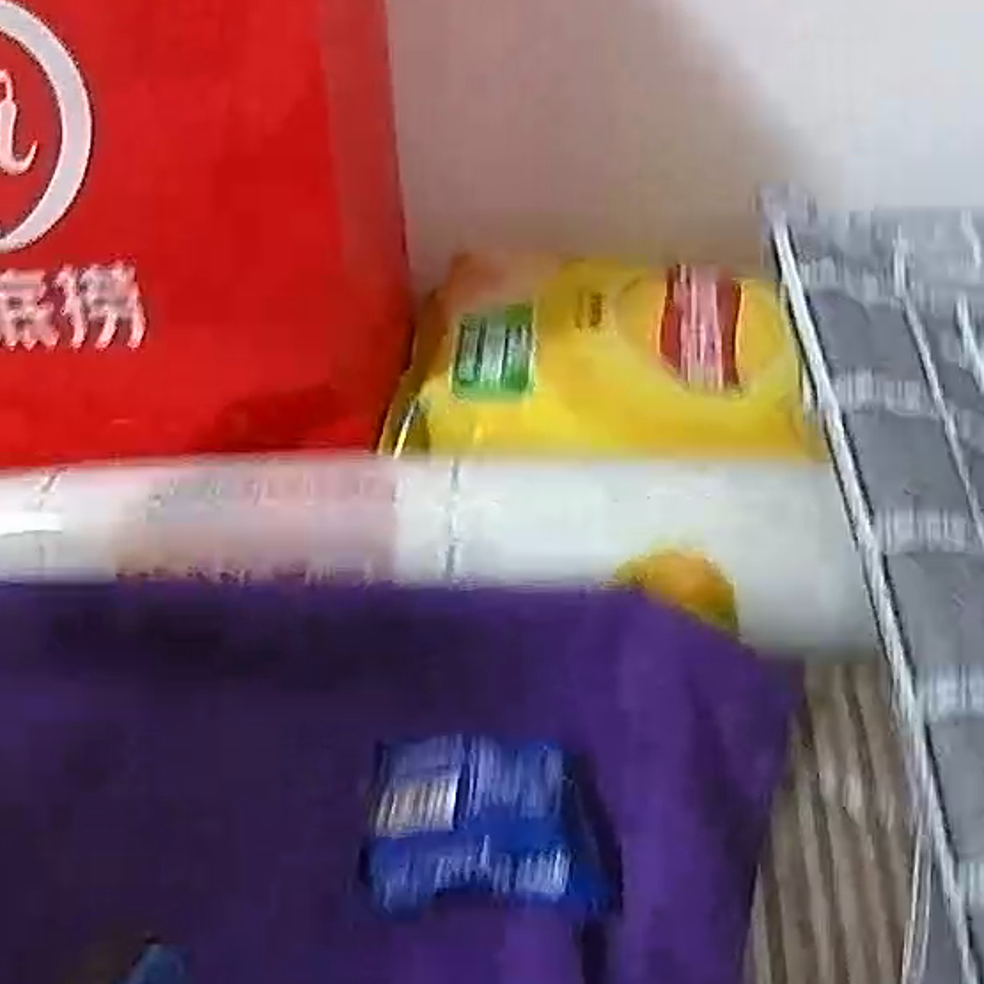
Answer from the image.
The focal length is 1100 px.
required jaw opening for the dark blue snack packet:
5.5cm
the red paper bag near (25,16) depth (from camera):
22.5cm
